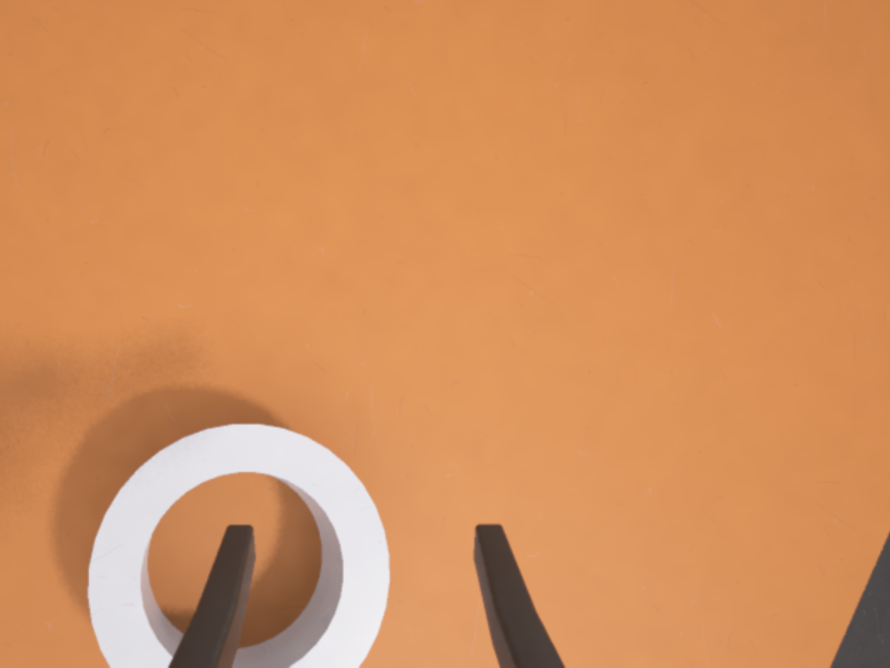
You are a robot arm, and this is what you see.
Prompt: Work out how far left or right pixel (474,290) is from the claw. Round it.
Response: right 6 cm

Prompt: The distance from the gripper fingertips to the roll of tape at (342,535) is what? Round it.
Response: roughly 11 cm

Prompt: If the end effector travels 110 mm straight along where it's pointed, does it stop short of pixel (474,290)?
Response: yes

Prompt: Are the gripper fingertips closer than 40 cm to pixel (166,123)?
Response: yes

